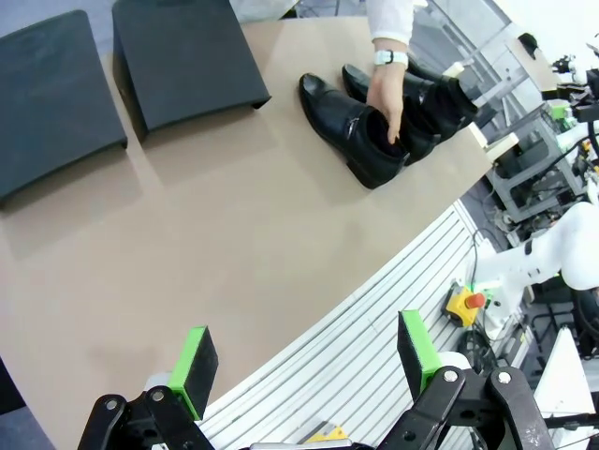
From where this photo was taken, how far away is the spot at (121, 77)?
18.0 inches

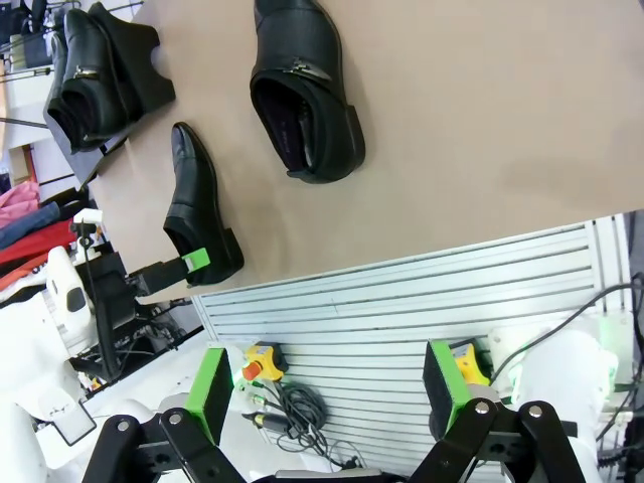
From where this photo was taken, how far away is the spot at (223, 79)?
19.5 inches

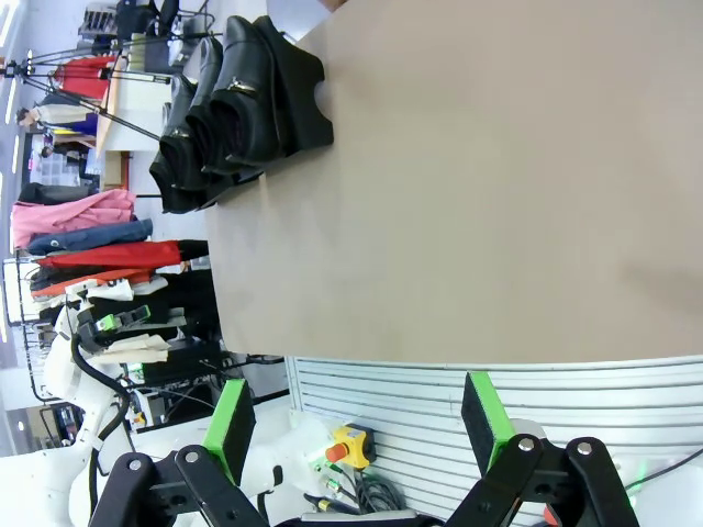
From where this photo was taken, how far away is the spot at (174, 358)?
103.3 inches

